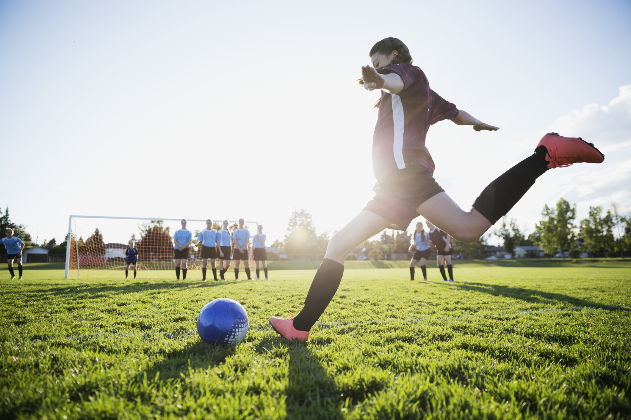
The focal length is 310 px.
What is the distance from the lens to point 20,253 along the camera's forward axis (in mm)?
12727

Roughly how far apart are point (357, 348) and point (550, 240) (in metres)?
66.3

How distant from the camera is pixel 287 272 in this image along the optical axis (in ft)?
75.9

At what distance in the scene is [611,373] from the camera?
205cm

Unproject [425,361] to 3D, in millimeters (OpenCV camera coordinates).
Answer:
(826, 1132, 2309)

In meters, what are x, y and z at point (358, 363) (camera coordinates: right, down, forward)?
(0.32, 1.14, 2.29)

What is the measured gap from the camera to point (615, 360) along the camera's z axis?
235 centimetres

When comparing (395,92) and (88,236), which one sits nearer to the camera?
(395,92)

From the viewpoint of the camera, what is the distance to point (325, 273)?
267cm

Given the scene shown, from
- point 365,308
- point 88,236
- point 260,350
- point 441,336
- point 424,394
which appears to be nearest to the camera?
point 424,394

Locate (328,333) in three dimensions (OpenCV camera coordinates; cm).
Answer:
(14, 133, 331)

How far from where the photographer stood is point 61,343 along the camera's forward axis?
2.82 m

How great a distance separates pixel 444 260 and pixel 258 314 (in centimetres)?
933

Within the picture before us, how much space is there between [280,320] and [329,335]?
563 mm

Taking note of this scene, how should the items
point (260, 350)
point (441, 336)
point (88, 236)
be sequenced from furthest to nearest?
point (88, 236)
point (441, 336)
point (260, 350)

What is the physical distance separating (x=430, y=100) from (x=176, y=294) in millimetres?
6018

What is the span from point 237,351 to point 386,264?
4131 cm

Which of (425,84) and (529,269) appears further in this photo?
(529,269)

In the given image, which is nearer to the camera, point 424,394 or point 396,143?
point 424,394

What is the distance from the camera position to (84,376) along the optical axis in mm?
1923

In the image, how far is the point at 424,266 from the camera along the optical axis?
37.9ft

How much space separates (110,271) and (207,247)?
11.9 meters

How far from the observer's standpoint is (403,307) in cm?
516
